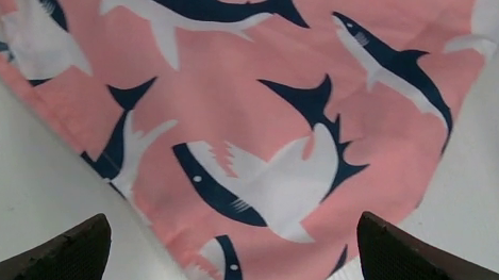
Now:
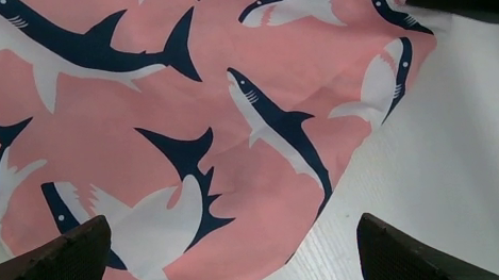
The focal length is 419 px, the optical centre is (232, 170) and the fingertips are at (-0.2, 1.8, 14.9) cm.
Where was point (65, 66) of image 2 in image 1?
[178, 20]
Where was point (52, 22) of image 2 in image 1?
out of view
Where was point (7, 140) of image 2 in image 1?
[130, 103]
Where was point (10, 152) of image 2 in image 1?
[133, 116]
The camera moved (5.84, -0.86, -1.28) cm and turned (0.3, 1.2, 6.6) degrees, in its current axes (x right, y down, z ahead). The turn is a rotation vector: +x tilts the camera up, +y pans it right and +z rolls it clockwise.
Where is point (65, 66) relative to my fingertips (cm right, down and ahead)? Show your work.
Match in image 1: (178, 20)
Lens distortion: small
Without the rotation = (178, 20) rotated by (-0.3, -1.2, -6.6) degrees = (152, 30)
Parallax in x = 152 - 65 = 87 px
Pixels from centre = 152 - 232 = -80 px
Depth = (focal length × move right - pixels from centre × move ahead) / parallax = (419 × 5.84 - (-80) × (-1.28)) / 87 = (2446.96 - 102.4) / 87 = 2344.56 / 87 = 26.9 cm
Right of the camera = (x - centre x) × depth / focal length = (65 - 232) × 26.9 / 419 = -10.7 cm
Down from the camera = (y - centre y) × depth / focal length = (66 - 170) × 26.9 / 419 = -6.7 cm
From the fingertips = (right, down, depth) - fingertips = (-10.7, -6.7, 26.9) - (-0.2, 1.8, 14.9) = (-10.5, -8.5, 12.0) cm
Would the fingertips close on that exact spot? no
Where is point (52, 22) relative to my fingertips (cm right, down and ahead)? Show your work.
Match in image 1: out of view, so can't triangulate
Depth ≈ 27.3 cm
Right of the camera = (x - centre x) × depth / focal length = (52 - 232) × 27.3 / 419 = -11.7 cm
Down from the camera = (y - centre y) × depth / focal length = (22 - 170) × 27.3 / 419 = -9.6 cm
From the fingertips = (right, down, depth) - fingertips = (-11.7, -9.6, 27.3) - (-0.2, 1.8, 14.9) = (-11.5, -11.4, 12.4) cm
Would the fingertips close on that exact spot? no
